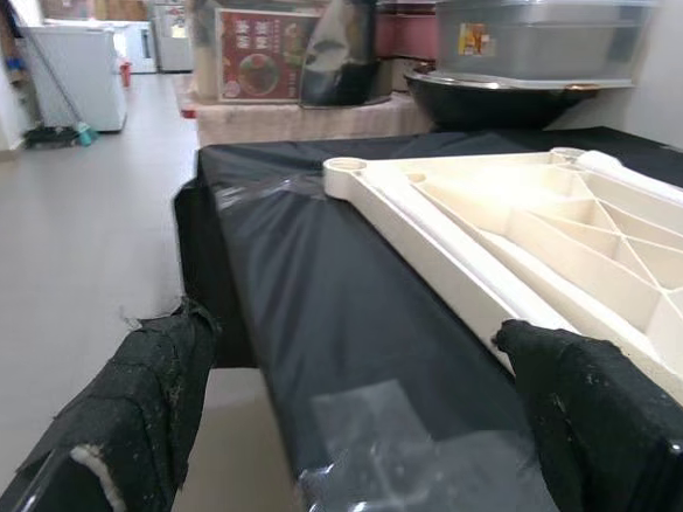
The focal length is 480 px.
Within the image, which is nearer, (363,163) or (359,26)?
(363,163)

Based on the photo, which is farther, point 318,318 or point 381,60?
point 381,60

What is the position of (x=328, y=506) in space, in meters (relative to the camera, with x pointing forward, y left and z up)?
(0.216, 0.006, -0.115)

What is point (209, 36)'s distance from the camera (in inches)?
40.62

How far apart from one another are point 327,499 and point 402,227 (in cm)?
25.7

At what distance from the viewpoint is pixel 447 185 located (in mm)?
522

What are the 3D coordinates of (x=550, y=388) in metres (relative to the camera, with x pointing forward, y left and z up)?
(0.085, -0.037, -0.024)

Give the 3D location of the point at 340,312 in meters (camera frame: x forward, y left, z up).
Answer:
(0.356, 0.001, -0.042)

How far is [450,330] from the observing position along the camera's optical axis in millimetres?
340

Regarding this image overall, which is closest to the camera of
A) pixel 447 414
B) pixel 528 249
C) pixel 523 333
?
pixel 523 333

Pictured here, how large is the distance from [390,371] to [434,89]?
755mm

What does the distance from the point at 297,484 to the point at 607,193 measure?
51.2cm

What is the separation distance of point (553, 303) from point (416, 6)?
3.357 feet

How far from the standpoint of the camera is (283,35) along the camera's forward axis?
1051mm

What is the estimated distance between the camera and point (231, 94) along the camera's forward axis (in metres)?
1.077

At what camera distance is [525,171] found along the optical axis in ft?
1.964

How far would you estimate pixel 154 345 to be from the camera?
80mm

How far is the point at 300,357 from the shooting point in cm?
30.9

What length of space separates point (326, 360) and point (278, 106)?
2.925 feet

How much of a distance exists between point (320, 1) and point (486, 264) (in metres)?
0.909

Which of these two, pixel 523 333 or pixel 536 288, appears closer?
pixel 523 333

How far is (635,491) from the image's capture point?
2.52 inches

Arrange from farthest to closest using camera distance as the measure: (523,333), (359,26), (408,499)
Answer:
1. (359,26)
2. (408,499)
3. (523,333)
